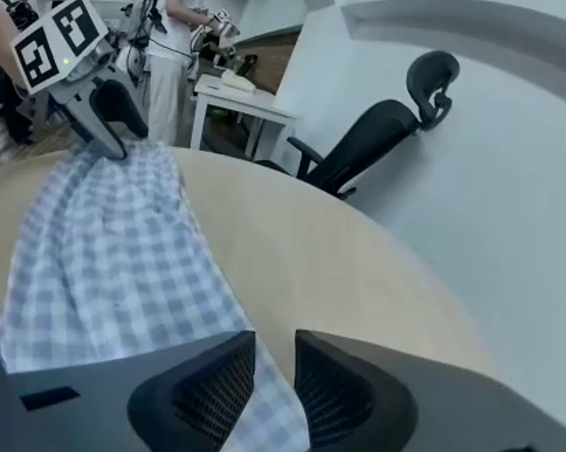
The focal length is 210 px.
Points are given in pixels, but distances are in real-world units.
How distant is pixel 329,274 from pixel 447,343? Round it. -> 21 centimetres.
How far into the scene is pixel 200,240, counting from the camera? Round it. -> 21 centimetres.
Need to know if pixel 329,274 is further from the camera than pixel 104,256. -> Yes.
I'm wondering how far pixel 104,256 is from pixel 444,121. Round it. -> 95 centimetres.
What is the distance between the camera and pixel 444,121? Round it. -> 59 centimetres.
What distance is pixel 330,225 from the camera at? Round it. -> 35 centimetres.
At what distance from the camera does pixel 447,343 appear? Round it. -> 23 centimetres.
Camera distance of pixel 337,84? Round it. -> 110 centimetres.
